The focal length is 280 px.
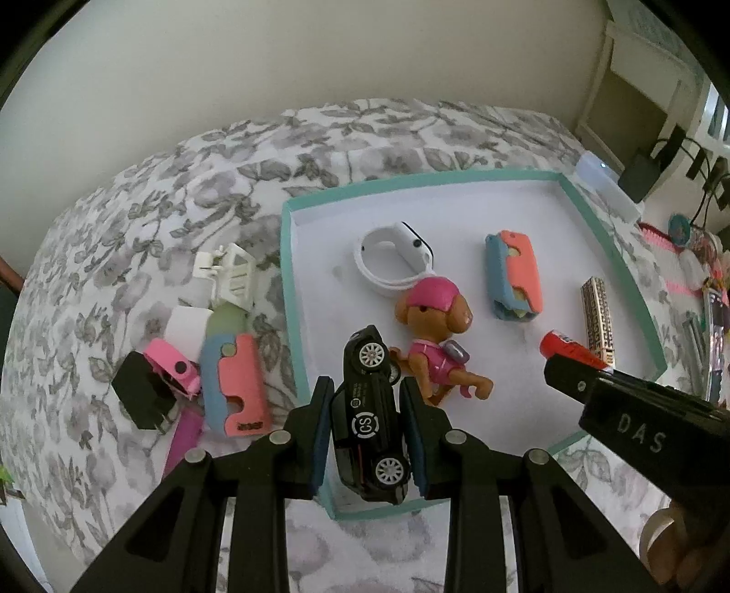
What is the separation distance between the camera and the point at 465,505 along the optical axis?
0.168 ft

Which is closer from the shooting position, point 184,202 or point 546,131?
point 184,202

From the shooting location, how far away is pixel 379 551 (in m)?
0.134

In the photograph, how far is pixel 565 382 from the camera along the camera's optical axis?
118mm

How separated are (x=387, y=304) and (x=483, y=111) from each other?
15.25 inches

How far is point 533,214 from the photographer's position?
0.761 feet

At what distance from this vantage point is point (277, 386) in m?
0.186

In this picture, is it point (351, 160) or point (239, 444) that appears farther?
point (351, 160)

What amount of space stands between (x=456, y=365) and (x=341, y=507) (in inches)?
4.58

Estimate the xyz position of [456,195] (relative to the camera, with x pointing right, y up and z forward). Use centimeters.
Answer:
(8.7, 11.3, 23.9)

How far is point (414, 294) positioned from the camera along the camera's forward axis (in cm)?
16.7

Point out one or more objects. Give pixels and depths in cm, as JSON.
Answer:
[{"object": "teal-rimmed tray", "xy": [289, 292], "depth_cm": 18.1}, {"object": "white smartwatch", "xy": [395, 256], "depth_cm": 21.7}, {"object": "gold patterned bar", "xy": [598, 319], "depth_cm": 16.5}, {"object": "red bottle", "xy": [568, 349], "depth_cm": 13.7}, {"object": "black toy car", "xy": [372, 420], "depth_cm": 9.5}, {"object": "floral cloth", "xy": [183, 192], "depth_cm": 28.8}]

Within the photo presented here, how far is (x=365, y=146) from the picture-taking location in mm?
288

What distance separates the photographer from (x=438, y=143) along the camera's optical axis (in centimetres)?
28.8

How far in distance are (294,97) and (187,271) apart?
1.159ft

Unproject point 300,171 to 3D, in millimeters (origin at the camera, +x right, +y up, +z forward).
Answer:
(-68, 154, 272)

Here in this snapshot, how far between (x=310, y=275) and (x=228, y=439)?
14.0cm
